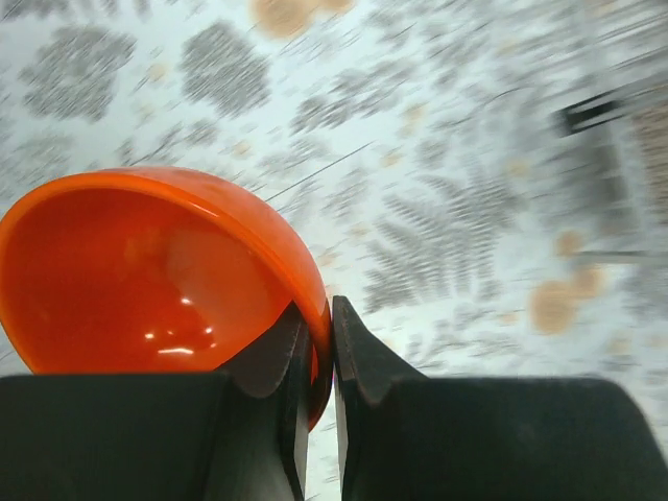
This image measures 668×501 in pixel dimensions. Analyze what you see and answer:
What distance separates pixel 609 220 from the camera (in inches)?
13.93

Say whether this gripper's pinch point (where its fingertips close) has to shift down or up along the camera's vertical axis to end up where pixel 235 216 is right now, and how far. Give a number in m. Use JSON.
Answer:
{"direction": "up", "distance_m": 0.027}

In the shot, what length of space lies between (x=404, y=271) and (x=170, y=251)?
197mm

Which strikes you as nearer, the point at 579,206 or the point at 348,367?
the point at 348,367

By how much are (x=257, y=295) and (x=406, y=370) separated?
92 millimetres

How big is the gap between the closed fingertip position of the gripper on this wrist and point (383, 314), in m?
0.168

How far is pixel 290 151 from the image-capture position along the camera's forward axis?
0.288m

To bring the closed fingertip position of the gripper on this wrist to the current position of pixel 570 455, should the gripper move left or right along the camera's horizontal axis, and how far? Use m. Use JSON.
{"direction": "right", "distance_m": 0.020}

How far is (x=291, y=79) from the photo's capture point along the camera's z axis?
0.939ft

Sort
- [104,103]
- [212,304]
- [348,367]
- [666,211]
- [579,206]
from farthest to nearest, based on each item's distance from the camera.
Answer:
[579,206] > [666,211] > [104,103] > [212,304] > [348,367]

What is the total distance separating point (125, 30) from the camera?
0.261 metres

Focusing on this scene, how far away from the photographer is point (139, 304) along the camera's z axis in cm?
16.2

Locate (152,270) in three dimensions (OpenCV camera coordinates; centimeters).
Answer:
(-6.7, 0.6, 15.8)

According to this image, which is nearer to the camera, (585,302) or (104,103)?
(104,103)

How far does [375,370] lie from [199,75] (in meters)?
0.257

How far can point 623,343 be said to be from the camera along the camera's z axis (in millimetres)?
363

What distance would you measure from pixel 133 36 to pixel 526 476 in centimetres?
31.4

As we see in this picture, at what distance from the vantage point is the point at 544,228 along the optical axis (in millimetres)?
339

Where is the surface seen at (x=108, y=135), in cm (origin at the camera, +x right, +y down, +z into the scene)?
(-14.0, -7.7, 26.1)

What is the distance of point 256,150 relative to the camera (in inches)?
11.12

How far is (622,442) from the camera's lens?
31mm

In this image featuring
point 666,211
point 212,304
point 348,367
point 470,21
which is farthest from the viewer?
point 470,21

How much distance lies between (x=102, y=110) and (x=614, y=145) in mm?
340

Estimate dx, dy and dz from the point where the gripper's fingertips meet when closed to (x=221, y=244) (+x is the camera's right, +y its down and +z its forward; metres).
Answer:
(-0.037, -0.022, 0.002)

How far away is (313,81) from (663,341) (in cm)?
38.9

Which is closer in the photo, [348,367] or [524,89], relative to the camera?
[348,367]

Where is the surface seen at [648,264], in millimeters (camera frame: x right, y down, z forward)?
(292, 9, 366)
